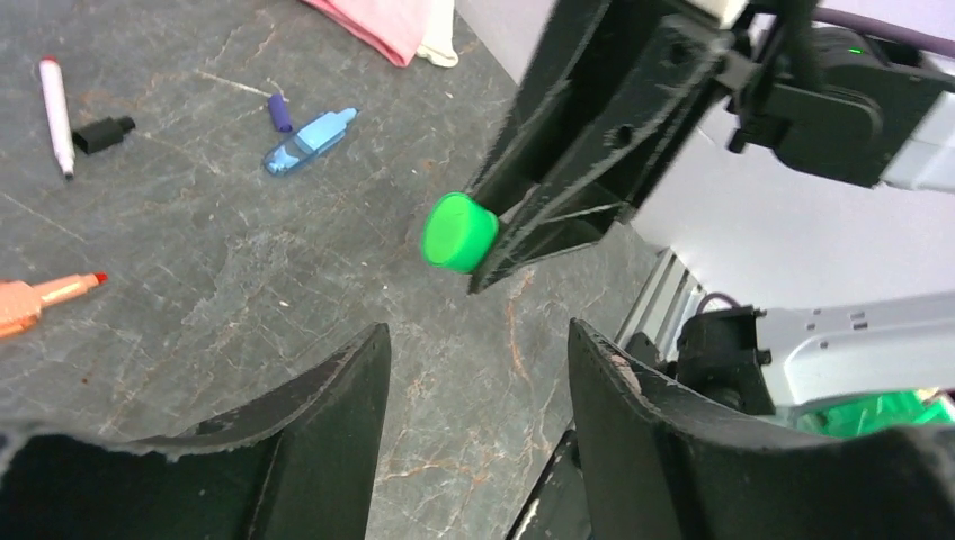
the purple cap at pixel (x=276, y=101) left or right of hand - left
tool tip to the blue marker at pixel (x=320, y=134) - 31 centimeters
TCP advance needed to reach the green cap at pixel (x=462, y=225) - 4 centimeters
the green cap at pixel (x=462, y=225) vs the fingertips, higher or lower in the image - higher
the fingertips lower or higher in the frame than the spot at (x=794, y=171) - lower
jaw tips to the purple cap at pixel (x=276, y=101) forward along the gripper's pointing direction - 27 centimeters
